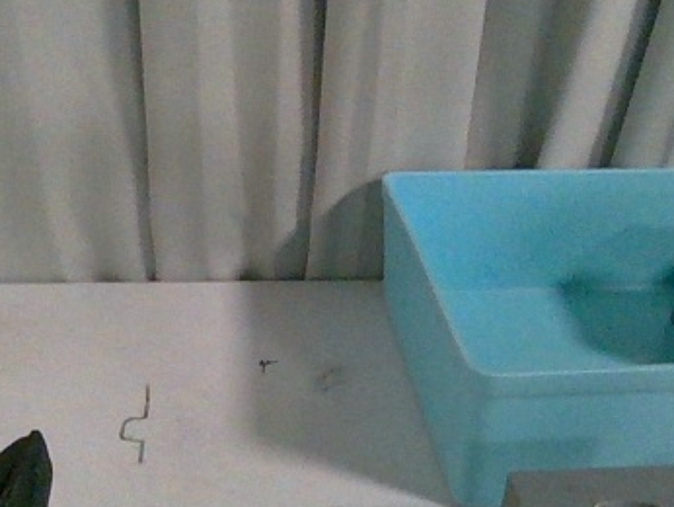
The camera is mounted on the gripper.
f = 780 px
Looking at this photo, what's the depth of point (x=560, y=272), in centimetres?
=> about 63.3 cm
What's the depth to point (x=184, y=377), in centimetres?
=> about 52.1 cm
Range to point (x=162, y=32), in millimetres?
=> about 504 mm
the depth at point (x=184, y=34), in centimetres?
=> about 50.6 cm
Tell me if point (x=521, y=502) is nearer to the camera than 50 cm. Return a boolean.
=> true
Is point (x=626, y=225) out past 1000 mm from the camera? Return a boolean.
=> false
